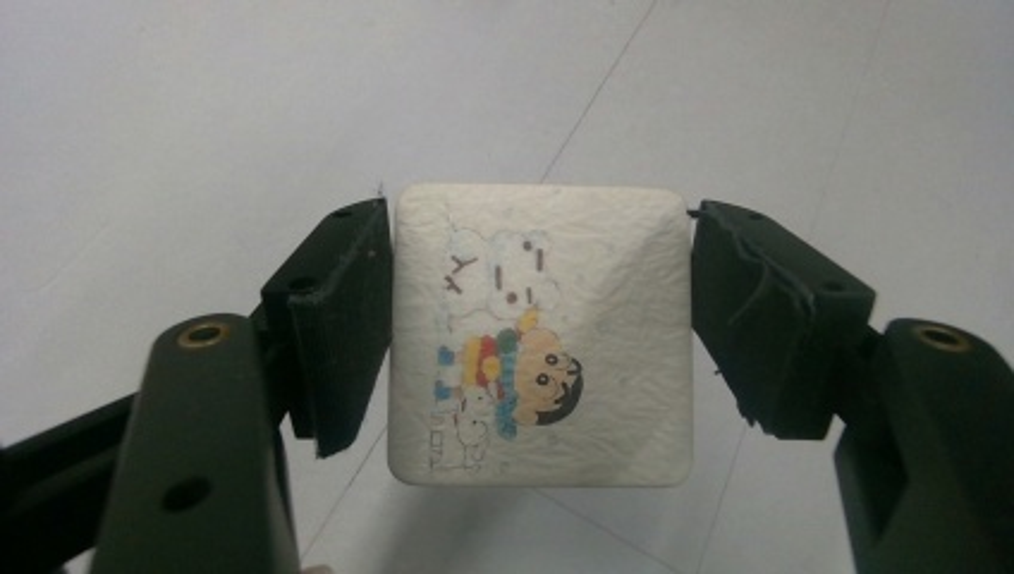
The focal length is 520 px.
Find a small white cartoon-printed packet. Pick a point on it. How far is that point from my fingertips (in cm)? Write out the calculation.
Where the fingertips would meet: at (530, 264), depth: about 10.8 cm
Small white cartoon-printed packet: at (544, 388), depth: about 8.9 cm
Ahead = object depth - fingertip depth = 8.9 - 10.8 = -1.9 cm
Right of the fingertips: about 0.2 cm
Down from the fingertips: about 2.2 cm
Total distance = sqrt(ahead^2 + right^2 + down^2) = sqrt((-1.9)^2 + 0.2^2 + 2.2^2) = 2.9 cm
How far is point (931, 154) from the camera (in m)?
0.200
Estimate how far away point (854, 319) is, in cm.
6.9
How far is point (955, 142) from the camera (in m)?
0.204
